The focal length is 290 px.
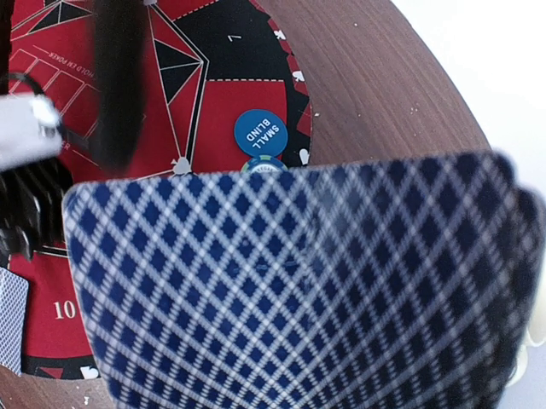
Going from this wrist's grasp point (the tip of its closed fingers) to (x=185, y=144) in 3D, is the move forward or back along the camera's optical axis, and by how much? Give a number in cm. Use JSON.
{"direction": "forward", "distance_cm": 13.8}

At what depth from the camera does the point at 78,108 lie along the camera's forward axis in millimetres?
204

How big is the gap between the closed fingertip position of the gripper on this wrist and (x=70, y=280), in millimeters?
183

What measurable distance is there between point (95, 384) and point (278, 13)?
16.57 inches

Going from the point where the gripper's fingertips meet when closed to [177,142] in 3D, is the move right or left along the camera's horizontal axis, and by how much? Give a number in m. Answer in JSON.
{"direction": "left", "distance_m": 0.084}

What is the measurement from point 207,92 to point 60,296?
21.5cm

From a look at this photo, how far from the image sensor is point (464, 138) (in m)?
0.361

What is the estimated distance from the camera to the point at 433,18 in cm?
35.4

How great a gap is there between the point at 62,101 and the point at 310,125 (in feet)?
0.774

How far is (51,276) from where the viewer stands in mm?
174

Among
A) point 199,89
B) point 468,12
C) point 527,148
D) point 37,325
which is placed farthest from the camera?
point 527,148

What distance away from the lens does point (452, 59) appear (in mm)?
369

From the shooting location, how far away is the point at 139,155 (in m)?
0.216

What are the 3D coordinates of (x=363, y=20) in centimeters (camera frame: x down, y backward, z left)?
(-26.1, -34.6, -12.4)

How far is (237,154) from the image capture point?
24.3cm

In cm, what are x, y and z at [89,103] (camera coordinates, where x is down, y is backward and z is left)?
(-8.7, -20.9, 16.5)

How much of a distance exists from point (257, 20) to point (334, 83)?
0.375ft

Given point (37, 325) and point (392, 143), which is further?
point (392, 143)

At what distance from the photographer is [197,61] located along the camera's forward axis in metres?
0.249

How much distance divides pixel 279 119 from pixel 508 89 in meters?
0.365

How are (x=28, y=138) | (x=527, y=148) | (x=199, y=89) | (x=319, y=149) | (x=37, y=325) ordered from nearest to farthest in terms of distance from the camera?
(x=28, y=138), (x=37, y=325), (x=199, y=89), (x=319, y=149), (x=527, y=148)

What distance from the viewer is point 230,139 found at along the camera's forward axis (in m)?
0.243

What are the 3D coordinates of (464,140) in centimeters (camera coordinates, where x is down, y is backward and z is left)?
(-9.2, -36.0, -27.7)

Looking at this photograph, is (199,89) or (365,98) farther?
(365,98)

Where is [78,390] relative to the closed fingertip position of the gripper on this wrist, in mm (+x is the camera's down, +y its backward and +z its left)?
(98, -69, 162)

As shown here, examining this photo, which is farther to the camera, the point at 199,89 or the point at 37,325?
the point at 199,89

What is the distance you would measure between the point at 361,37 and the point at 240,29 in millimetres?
167
